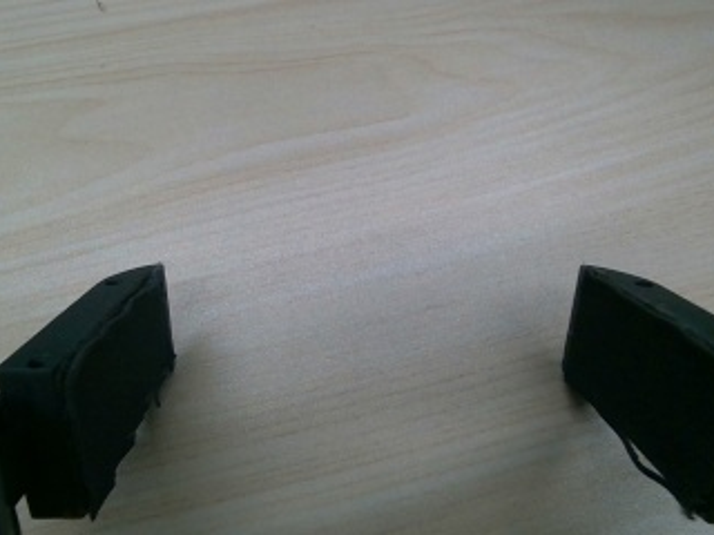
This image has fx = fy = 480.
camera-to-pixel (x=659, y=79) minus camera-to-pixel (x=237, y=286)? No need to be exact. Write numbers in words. Four centimetres
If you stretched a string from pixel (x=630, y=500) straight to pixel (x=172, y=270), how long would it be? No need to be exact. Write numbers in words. Eleven centimetres
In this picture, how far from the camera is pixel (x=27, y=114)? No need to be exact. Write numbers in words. Thirteen centimetres
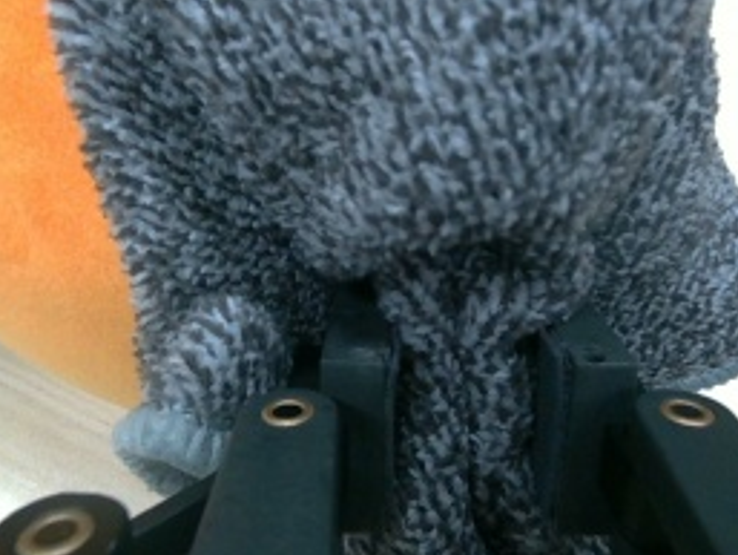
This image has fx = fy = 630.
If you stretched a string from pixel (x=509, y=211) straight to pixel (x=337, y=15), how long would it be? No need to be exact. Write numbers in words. Three centimetres
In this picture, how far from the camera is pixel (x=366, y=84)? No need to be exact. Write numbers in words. Six centimetres
